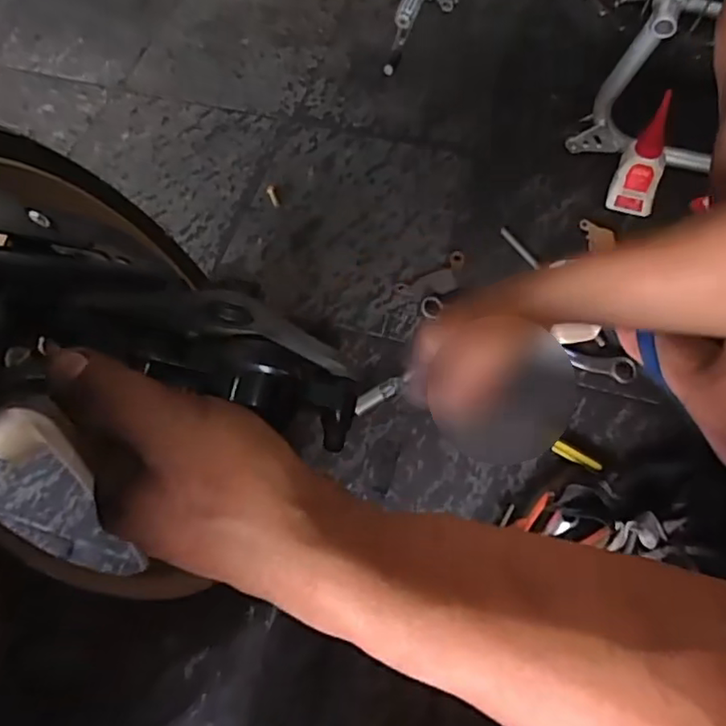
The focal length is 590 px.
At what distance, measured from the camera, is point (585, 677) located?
0.233m

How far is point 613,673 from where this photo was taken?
23.3cm

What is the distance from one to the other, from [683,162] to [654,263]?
17.74 inches

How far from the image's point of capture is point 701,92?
2.361ft

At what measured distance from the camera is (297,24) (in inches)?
37.43

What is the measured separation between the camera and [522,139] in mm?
774

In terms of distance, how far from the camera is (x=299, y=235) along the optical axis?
2.588ft

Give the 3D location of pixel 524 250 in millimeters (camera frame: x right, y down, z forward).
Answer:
(201, -141, 701)

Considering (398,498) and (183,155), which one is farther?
(183,155)

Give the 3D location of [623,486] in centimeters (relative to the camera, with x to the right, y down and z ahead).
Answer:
(26.5, 12.0, 59.3)

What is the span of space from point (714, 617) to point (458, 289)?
0.502m

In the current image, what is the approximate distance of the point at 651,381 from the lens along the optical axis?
2.061 feet

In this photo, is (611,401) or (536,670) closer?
(536,670)

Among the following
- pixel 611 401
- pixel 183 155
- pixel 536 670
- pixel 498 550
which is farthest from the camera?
pixel 183 155

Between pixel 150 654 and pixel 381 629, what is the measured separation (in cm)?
18.8

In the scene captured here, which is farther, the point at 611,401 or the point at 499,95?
the point at 499,95

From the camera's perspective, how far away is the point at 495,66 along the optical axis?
815 mm

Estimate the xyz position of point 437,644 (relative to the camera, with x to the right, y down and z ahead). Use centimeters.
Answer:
(2.9, 10.0, 23.3)

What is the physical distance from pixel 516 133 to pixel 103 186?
52.5 centimetres

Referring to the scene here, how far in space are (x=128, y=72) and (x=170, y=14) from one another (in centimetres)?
18.7

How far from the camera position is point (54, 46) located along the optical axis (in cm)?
102.4

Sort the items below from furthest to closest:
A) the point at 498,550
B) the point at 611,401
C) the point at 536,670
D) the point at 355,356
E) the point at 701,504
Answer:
the point at 355,356, the point at 611,401, the point at 701,504, the point at 498,550, the point at 536,670

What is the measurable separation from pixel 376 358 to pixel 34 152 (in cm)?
39.1
